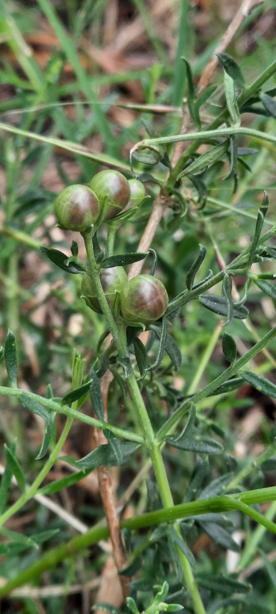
the cluster of seed capsules real width (cm)	1.6
max dimension of the cluster of seed capsules (cm)	2.4
the lance-shaped leaf located at (x=258, y=228) len (cm)	1.2
